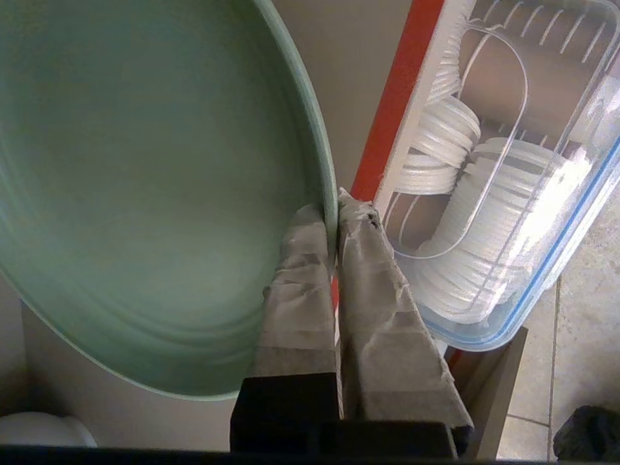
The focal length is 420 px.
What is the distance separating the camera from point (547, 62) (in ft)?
0.921

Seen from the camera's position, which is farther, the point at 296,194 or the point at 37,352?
the point at 37,352

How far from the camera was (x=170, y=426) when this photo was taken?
27.1cm

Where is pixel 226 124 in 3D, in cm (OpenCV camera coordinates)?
(-2.7, -3.5, 13.4)

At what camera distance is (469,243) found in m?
0.338

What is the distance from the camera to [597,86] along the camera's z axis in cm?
25.8

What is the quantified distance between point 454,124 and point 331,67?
0.724 feet

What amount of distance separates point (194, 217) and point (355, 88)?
0.077 meters

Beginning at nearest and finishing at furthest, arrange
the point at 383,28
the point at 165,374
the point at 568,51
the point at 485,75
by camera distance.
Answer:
the point at 383,28 → the point at 165,374 → the point at 568,51 → the point at 485,75

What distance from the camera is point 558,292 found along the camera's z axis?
1.955 feet

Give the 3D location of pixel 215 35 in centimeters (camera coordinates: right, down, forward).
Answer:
(-2.7, -5.7, 11.9)

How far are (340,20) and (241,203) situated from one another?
0.069m

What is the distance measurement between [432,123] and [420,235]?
9.6 cm

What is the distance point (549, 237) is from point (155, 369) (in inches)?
10.80

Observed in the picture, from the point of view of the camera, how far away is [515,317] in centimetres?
32.6

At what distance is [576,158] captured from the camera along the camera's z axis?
276mm

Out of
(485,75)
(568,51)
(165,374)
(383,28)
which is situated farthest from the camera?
(485,75)

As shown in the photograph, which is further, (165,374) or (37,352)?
(37,352)

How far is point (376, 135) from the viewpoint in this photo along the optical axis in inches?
5.37

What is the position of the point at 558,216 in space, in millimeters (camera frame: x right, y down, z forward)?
(173, -12, 293)

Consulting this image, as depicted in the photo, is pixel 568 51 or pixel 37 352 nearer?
pixel 568 51

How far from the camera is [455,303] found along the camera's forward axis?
35.5 cm

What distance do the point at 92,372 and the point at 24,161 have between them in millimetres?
203
